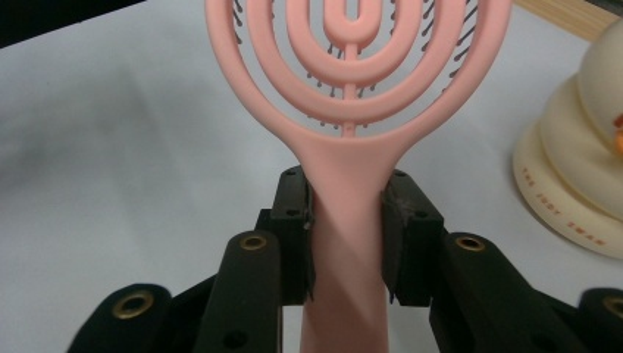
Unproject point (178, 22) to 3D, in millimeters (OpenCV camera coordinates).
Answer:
(-136, -157, 326)

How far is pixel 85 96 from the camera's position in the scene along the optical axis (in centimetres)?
27.3

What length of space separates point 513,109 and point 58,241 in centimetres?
33.1

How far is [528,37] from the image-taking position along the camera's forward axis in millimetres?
286

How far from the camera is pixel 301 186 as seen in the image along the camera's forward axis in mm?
79

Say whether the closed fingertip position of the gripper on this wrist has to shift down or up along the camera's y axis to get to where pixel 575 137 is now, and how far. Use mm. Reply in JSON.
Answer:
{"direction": "up", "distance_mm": 25}

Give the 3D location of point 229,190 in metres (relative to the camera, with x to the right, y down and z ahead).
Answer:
(-0.055, 0.010, 0.216)

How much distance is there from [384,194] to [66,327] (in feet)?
0.644

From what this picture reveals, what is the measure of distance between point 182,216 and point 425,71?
18.4 cm

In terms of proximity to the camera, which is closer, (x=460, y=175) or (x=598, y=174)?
(x=598, y=174)

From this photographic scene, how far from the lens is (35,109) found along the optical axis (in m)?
0.267

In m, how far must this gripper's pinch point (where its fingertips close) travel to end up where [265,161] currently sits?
0.123

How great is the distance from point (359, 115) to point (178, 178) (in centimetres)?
18.7

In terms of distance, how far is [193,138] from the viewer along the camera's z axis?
9.53 inches

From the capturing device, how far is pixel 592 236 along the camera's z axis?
16.4 centimetres

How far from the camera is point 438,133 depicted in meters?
0.234

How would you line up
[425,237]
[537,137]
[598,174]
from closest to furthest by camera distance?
1. [425,237]
2. [598,174]
3. [537,137]

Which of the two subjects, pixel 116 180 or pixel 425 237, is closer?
pixel 425 237

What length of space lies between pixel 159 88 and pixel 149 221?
12.7cm

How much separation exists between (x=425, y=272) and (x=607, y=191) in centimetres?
13.5

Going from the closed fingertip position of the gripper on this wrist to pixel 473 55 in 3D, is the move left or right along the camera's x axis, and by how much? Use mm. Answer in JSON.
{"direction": "right", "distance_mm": 24}

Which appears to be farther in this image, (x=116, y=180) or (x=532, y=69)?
(x=532, y=69)

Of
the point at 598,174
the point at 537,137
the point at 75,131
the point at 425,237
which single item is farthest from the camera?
the point at 75,131

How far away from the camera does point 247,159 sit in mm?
229

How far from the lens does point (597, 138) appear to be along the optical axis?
14.2cm

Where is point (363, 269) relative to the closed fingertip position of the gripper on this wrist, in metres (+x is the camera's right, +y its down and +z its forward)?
(0.004, 0.016, -0.036)

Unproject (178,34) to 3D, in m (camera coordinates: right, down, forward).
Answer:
(-0.131, -0.140, 0.315)
